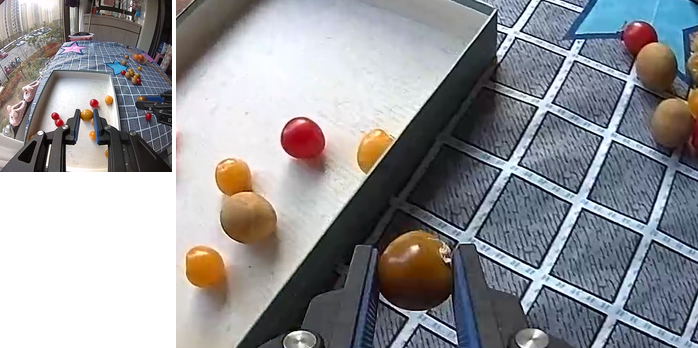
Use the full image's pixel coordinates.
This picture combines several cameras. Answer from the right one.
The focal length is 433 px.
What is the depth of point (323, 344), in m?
0.080
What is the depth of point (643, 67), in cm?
21.7
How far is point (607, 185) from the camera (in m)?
0.203
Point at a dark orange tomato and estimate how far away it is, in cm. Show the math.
Location: (414, 268)
Endpoints: (414, 230), (414, 311)
Size in the image = 311 - 230 = 81 px
Real size ~ 2.3 cm
Depth = focal length * real size / size in the image = 433 * 2.3 / 81 = 12.3 cm
